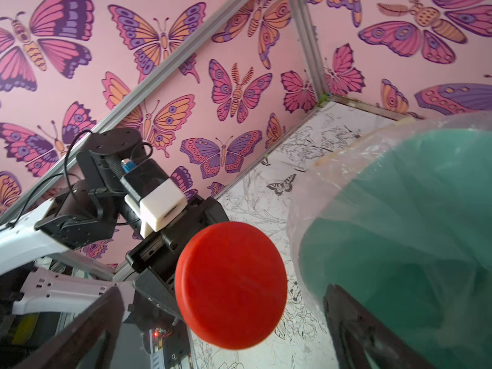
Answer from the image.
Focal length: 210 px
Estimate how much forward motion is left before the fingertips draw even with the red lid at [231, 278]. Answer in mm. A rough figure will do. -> 14 mm
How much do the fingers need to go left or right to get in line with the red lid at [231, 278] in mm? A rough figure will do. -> right: 4 mm
